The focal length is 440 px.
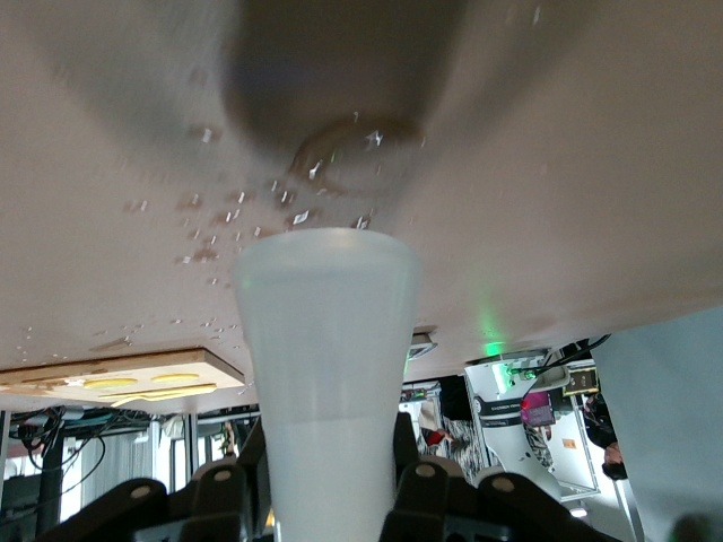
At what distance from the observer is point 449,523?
10.4 centimetres

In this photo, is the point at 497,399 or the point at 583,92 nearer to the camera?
the point at 583,92

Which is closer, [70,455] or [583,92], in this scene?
[583,92]

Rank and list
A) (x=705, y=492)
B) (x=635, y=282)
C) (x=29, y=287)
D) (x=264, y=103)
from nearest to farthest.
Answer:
(x=264, y=103) < (x=29, y=287) < (x=635, y=282) < (x=705, y=492)

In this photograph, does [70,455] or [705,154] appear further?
[70,455]

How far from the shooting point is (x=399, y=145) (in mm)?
169

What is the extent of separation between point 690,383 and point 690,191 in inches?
64.45

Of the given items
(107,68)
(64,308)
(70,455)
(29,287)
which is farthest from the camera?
(70,455)

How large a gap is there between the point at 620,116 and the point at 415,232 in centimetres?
11.9

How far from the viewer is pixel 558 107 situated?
0.161m

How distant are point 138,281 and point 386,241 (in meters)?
0.204

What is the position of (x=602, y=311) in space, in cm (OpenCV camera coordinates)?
(37.0, 5.9, 67.4)

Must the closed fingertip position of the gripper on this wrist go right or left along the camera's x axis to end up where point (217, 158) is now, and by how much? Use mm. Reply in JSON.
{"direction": "left", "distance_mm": 44}

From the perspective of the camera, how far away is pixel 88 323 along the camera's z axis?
0.346 metres

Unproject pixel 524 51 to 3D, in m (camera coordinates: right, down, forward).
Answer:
(0.049, -0.067, 0.131)

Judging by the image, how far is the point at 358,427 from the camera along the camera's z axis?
12.0 centimetres

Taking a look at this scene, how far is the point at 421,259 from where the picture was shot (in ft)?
1.002

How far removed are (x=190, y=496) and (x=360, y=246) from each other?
3.17 inches

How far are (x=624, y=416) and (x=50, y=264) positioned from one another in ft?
7.164

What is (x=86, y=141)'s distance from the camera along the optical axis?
14.3cm

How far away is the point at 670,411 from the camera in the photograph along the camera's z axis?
1.619 m

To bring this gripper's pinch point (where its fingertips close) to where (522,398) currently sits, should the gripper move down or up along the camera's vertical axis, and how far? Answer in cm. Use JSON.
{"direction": "down", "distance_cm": 29.2}

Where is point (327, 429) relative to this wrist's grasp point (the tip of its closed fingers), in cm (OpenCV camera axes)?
(0.1, -1.7, -4.5)

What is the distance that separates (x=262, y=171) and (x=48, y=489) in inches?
51.04

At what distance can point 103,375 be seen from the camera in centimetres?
49.3

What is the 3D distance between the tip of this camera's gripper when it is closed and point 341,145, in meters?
0.108

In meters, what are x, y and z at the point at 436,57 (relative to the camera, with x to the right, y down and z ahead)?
(0.021, -0.064, 0.129)
